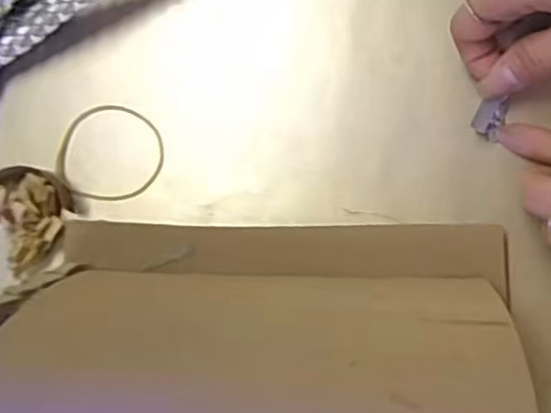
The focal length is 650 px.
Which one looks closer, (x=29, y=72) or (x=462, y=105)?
(x=462, y=105)

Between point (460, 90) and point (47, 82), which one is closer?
point (460, 90)

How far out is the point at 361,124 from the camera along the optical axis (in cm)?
32.4

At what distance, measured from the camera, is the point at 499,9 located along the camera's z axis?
0.874 ft

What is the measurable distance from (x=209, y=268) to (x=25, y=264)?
0.09m

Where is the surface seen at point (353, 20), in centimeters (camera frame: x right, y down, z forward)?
(4.1, -9.7, 33.0)

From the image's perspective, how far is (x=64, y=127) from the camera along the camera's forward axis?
1.135 feet

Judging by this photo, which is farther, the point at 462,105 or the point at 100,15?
the point at 100,15

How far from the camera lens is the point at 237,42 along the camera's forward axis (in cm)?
33.9

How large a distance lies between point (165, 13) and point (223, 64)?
42 millimetres

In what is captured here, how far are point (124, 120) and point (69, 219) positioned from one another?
5.5 centimetres

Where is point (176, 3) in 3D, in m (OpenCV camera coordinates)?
(-0.052, -0.108, 0.347)

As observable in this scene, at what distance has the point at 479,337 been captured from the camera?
0.24m

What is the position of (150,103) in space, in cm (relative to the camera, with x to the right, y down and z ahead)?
(-6.2, -5.3, 34.1)

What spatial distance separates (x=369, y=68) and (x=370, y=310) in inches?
5.12

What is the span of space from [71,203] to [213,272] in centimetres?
8.1

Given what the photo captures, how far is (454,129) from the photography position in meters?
0.32

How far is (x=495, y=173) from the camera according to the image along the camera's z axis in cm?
31.1

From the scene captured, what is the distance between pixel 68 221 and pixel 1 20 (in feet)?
0.34

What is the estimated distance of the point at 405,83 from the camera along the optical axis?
0.32 metres

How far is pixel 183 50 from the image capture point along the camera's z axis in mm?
343
